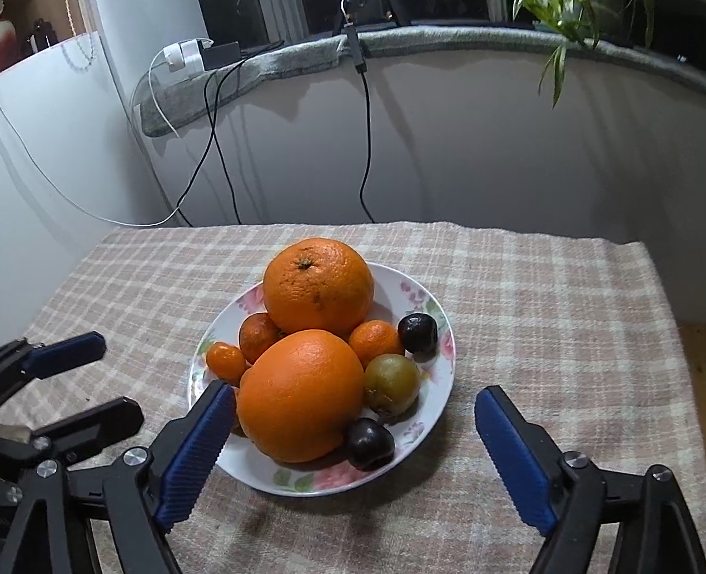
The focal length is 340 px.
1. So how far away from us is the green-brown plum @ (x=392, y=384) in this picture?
17.0 cm.
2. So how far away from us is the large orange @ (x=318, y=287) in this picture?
20.2 cm.
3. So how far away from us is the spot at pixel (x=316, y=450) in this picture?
15.6 cm.
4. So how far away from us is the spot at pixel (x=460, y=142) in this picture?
40.6 cm.
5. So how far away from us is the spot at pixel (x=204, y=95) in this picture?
45.0 cm.
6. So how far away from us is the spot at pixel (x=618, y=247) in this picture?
26.7 cm.
